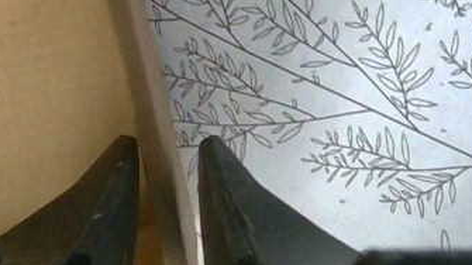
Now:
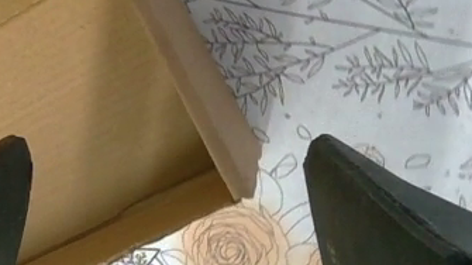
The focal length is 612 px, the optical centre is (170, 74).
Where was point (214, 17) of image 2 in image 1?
[188, 47]
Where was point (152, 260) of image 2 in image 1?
out of view
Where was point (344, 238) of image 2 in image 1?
on the gripper
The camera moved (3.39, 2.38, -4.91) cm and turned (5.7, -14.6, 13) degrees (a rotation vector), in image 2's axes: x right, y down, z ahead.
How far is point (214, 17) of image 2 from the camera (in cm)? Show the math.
In image 1: (188, 47)
Lens distortion: small
Without the rotation = (188, 47) rotated by (-5.7, 14.6, -13) degrees = (348, 86)
Shift in x = 348 − 214 = 134 px
Pixels from centre = 348 − 170 = 178 px
Depth = (focal length × move right − pixels from centre × move ahead) / shift = (612 × 3.39 − 178 × (-4.91)) / 134 = (2074.68 − (-873.98)) / 134 = 2948.66 / 134 = 22.0 cm
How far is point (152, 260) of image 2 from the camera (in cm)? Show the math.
In image 1: out of view, so can't triangulate
Depth by eye ≈ 24.1 cm
